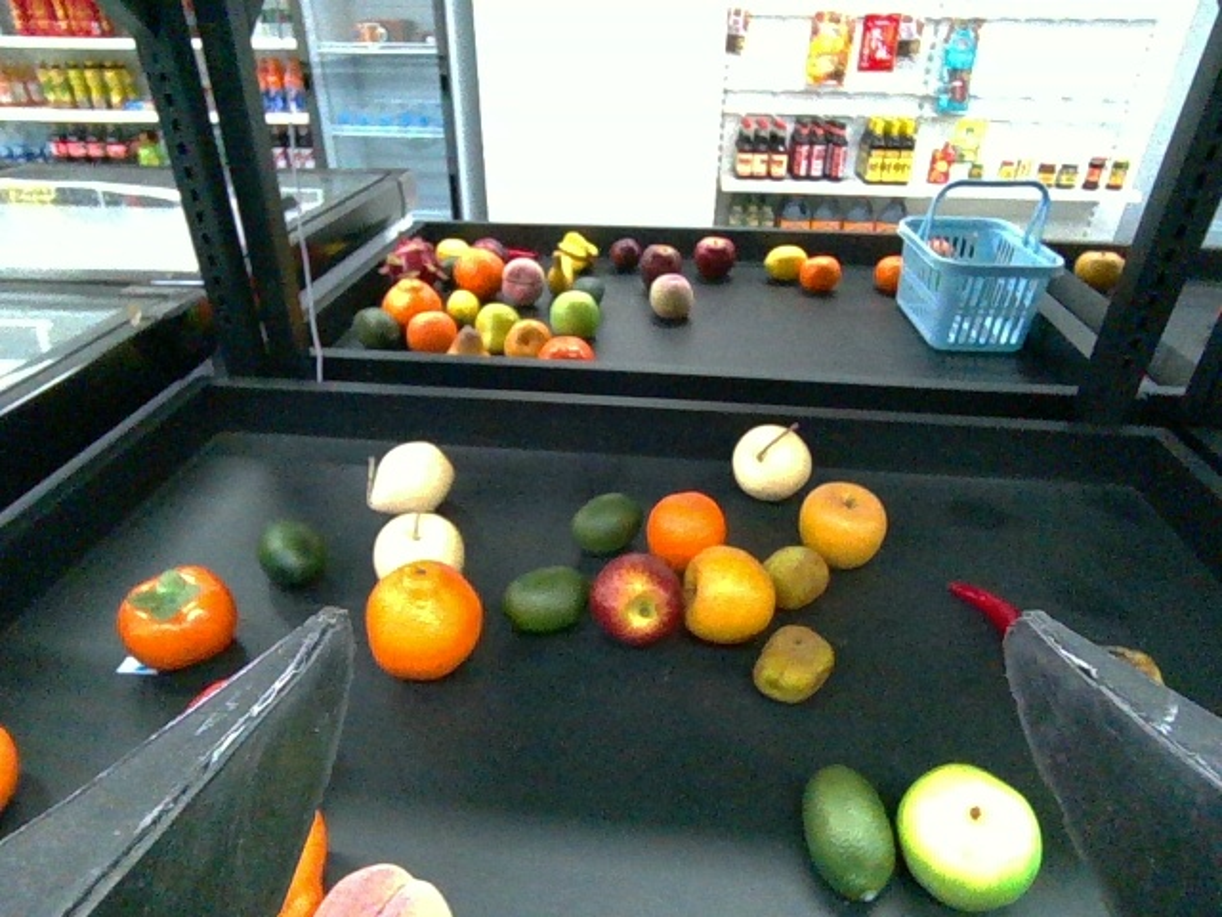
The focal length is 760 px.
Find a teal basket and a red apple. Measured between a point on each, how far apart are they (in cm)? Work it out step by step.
Teal basket: pixel (969, 295), depth ~ 131.0 cm
Red apple: pixel (634, 591), depth ~ 66.2 cm
Gap across the image ~ 72.4 cm
Depth gap = 131.0 - 66.2 = 64.8 cm
Straight-line distance = sqrt(gap across the image**2 + depth gap**2) = sqrt(72.4**2 + 64.8**2) = 97.2 cm
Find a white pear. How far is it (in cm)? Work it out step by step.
Position in the image: (413, 535)
Opposite edges: (375, 547), (461, 539)
Span in pixels = sqrt((461 - 375)**2 + (547 - 539)**2) = 86 px
Actual span ~ 8.0 cm
Depth = focal length * actual span / span in pixels = 760 * 8.0 / 86 = 70.7 cm
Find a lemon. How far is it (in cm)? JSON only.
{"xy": [787, 258], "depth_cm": 169.5}
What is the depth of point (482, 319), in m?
1.332
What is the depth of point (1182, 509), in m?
0.851
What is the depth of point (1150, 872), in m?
0.078
